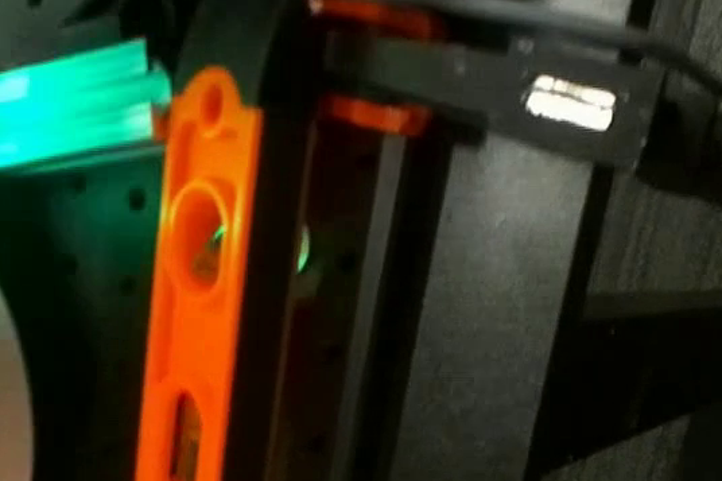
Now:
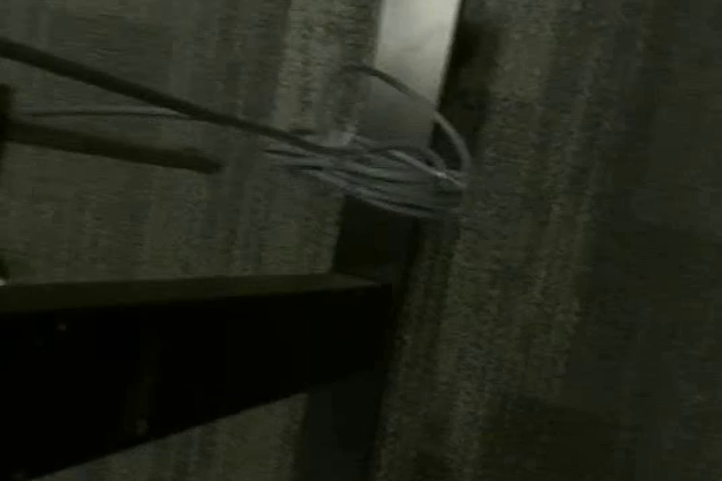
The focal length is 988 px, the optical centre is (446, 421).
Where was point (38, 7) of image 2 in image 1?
hidden
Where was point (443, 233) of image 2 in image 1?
out of view
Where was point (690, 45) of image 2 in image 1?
out of view
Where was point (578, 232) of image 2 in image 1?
out of view
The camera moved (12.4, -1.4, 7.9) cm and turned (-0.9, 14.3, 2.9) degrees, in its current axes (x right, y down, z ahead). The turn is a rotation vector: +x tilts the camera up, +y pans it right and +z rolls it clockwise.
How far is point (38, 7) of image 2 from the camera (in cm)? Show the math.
Match in image 1: hidden, so can't triangulate
Depth: about 103.5 cm
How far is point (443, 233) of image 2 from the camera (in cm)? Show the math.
Match in image 1: out of view, so can't triangulate
Depth: about 95.4 cm
